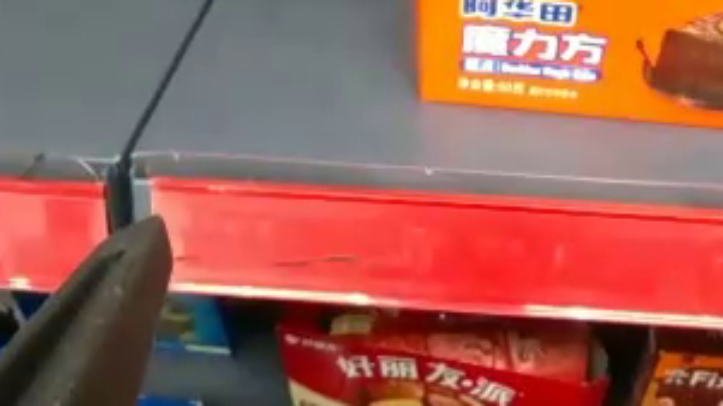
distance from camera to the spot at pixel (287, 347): 0.608 m
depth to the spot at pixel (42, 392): 0.088 m
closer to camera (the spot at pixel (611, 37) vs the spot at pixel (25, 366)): the spot at pixel (25, 366)
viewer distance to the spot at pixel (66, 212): 0.278 m
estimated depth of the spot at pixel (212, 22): 0.342 m
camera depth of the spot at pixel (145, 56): 0.325 m
